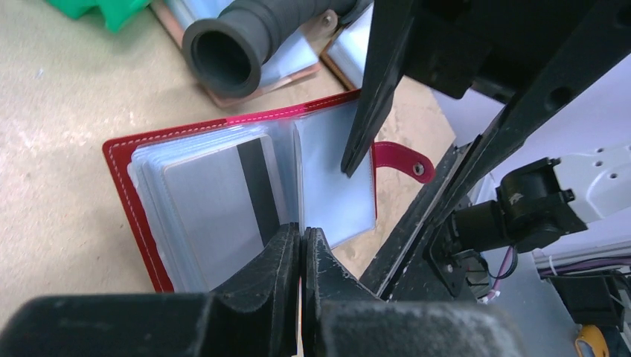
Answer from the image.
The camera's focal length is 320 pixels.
By my estimate, the spot at [310, 136] is 18.5 centimeters from the camera.
By my estimate, the spot at [604, 335] is 68.8 centimeters from the camera.
By my estimate, the spot at [569, 333] is 65.4 centimeters from the camera.
By my estimate, the spot at [167, 50] is 24.1 centimeters from the camera.
By my estimate, the spot at [353, 133] is 17.4 centimeters from the camera.
By my estimate, the spot at [335, 173] is 20.0 centimeters from the camera.
Seen from the camera, the spot at [245, 127] lies at a depth of 16.7 centimeters.
From the spot at [335, 173] to the spot at [353, 133] it is 3.5 centimeters.
